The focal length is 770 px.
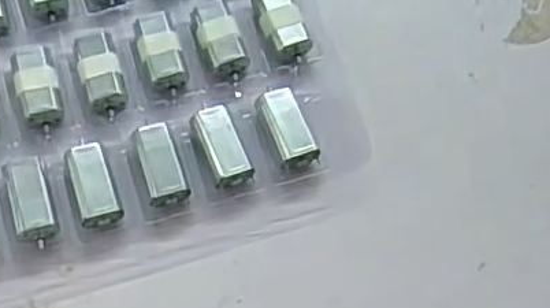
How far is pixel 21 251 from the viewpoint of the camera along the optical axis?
26.5 cm

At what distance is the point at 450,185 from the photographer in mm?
285

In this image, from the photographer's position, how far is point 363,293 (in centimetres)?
26.8

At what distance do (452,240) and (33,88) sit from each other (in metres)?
0.161

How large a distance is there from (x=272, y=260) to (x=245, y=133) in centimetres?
4.8

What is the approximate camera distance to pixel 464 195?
0.285 m

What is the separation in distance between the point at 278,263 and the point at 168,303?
1.60 inches

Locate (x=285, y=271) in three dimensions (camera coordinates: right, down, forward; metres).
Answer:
(0.004, 0.041, 0.270)

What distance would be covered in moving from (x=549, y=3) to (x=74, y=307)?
0.217m

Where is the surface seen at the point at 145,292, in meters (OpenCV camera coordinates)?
(-0.045, 0.048, 0.265)

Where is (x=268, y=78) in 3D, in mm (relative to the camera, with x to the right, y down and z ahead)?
(-2, -28, 288)

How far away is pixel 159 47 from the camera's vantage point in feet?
0.929

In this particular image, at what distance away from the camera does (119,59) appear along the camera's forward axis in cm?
28.6

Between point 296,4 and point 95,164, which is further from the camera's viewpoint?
point 296,4

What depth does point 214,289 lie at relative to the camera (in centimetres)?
26.7

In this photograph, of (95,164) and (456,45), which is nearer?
(95,164)

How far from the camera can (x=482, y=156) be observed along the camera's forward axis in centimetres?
28.9

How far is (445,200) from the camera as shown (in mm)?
283

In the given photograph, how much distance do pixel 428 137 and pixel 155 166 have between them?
0.336 ft

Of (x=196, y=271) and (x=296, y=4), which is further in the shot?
(x=296, y=4)

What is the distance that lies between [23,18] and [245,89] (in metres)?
0.091
